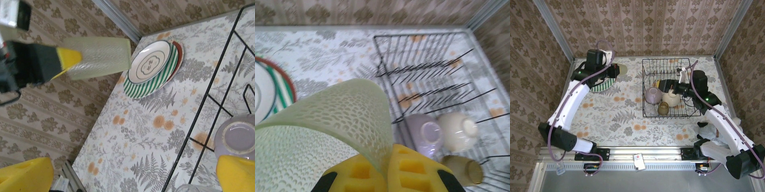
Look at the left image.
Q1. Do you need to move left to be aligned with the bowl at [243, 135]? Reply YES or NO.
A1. NO.

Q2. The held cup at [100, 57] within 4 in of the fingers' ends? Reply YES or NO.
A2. NO.

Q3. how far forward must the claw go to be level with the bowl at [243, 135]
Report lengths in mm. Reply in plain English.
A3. The fingertips would come level with the bowl at [243, 135] after a forward move of 127 mm.

